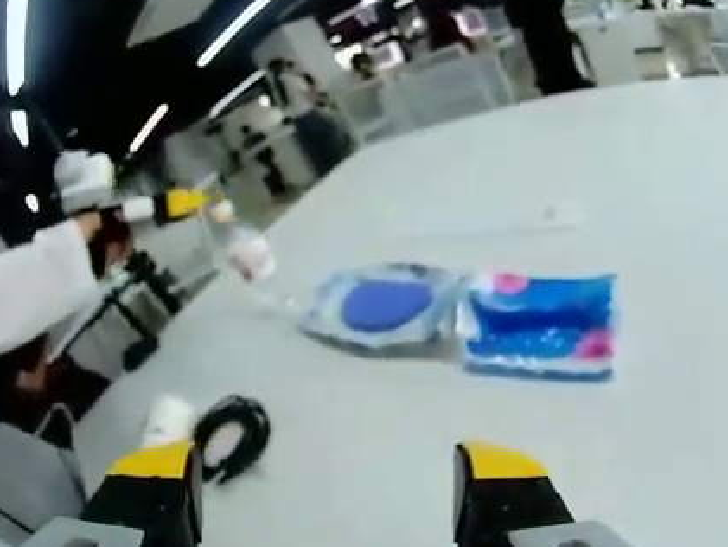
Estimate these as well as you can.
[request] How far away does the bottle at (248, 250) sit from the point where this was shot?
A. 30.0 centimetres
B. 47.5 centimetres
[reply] B
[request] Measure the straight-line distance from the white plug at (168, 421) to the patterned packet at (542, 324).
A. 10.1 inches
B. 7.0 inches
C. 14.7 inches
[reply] C
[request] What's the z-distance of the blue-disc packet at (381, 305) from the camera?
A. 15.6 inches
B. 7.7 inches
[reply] A
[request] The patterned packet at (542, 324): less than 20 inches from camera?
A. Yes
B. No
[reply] A
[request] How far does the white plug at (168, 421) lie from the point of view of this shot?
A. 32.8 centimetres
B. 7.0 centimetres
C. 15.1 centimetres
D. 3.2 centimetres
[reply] A
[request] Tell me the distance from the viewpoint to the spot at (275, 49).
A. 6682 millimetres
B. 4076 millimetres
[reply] B
